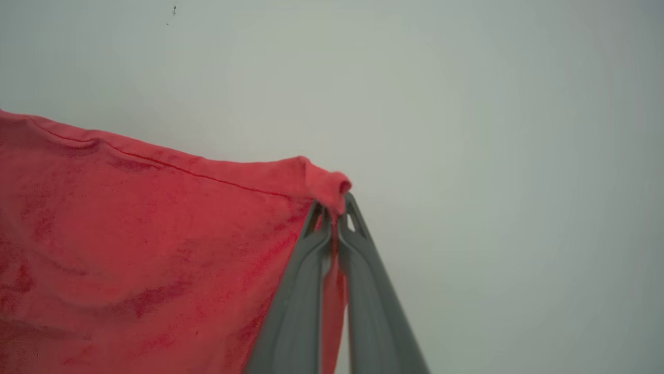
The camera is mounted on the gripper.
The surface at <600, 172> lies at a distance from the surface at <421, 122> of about 19.3 centimetres.
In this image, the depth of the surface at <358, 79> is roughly 28.9 centimetres.
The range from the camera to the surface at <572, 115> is 25.4 centimetres.
